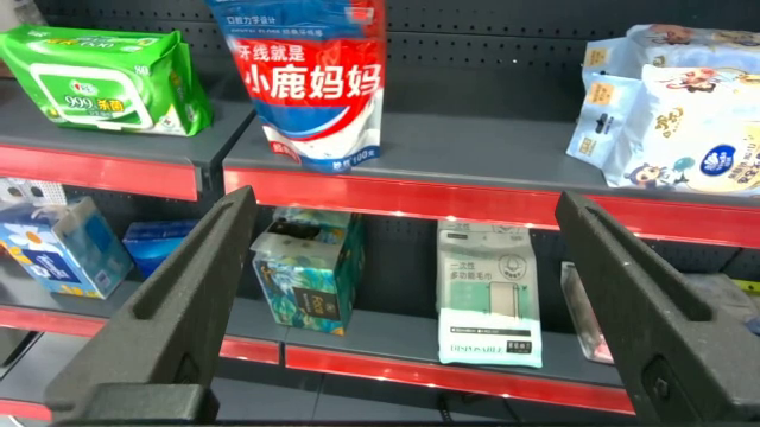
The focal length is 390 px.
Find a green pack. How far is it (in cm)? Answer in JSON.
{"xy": [109, 81], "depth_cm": 42.5}
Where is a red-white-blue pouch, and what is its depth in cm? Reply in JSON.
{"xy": [306, 43], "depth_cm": 35.2}
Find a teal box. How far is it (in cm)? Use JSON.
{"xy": [59, 239], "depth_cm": 68.8}
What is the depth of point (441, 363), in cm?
67.4
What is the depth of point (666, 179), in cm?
38.1
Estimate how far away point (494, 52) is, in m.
0.61
